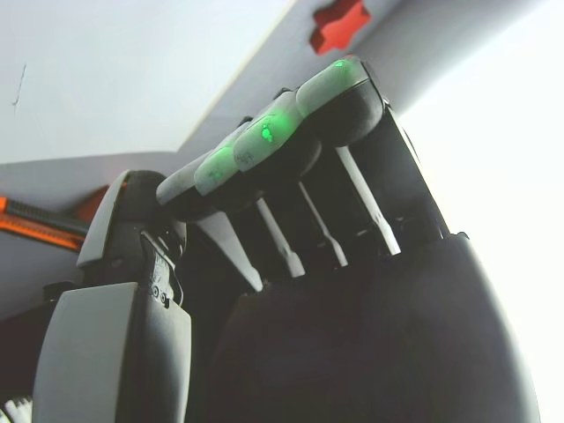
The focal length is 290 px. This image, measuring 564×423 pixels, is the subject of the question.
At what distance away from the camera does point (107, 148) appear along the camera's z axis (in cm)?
25.5

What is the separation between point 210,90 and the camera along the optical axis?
0.860 feet

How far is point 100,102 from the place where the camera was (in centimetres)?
20.1

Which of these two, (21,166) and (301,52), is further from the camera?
(301,52)

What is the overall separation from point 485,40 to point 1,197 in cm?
46.7

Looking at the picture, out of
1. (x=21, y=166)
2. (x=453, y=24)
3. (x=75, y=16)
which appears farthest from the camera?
(x=453, y=24)

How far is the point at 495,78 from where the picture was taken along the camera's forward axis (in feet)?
0.98

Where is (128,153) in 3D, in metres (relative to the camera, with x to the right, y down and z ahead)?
(-0.168, -0.069, 0.281)

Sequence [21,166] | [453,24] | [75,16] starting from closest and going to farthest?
1. [75,16]
2. [21,166]
3. [453,24]

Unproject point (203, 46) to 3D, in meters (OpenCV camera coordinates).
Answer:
(-0.071, -0.128, 0.207)

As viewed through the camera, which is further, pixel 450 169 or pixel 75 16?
pixel 450 169

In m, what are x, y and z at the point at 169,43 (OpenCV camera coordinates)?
(-0.086, -0.119, 0.188)

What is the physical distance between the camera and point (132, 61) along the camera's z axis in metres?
0.18

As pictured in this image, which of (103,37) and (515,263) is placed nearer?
(103,37)

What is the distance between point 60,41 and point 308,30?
0.656 ft

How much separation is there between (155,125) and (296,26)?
0.15m

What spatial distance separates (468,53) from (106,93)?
0.34 meters

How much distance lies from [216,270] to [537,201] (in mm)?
529

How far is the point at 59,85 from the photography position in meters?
0.17

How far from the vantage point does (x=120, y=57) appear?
17.6 cm

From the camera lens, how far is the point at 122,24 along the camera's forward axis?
0.513ft

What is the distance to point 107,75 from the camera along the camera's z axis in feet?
0.60

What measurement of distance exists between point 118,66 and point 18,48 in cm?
5.3
